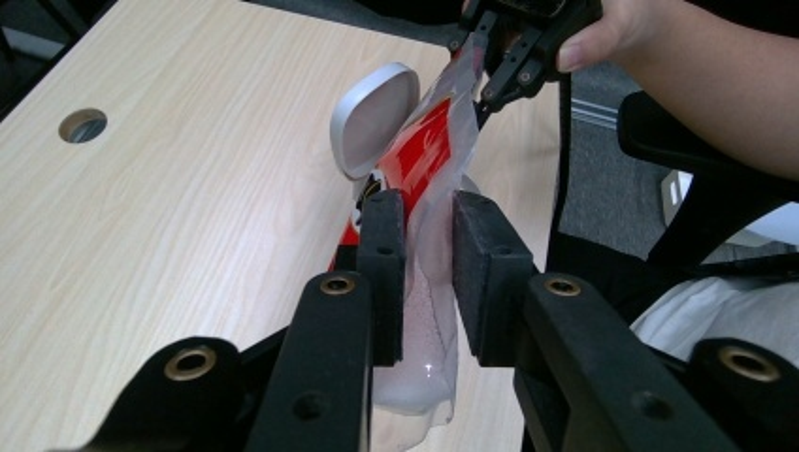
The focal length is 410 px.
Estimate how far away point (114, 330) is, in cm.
35.1
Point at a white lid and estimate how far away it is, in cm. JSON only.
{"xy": [375, 108], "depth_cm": 26.5}
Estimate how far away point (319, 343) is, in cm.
6.1
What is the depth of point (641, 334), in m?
0.41
